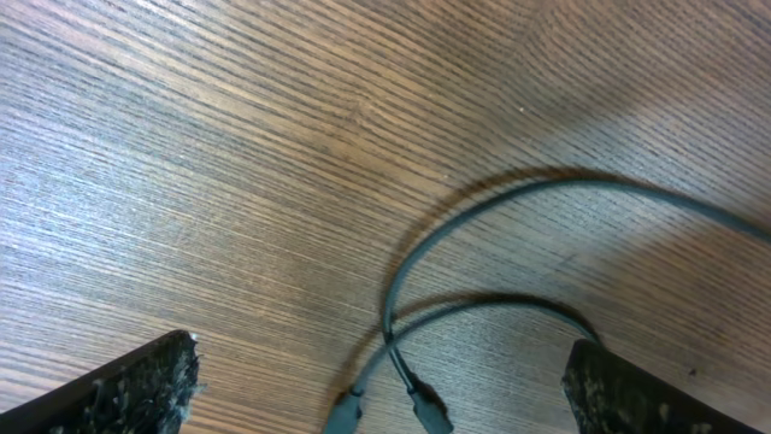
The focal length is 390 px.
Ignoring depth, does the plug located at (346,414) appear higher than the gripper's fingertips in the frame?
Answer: no
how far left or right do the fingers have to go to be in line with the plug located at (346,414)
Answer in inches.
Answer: left by 0.7 inches
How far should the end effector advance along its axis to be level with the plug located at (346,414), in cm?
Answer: 5.5 centimeters
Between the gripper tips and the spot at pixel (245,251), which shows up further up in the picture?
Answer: the spot at pixel (245,251)
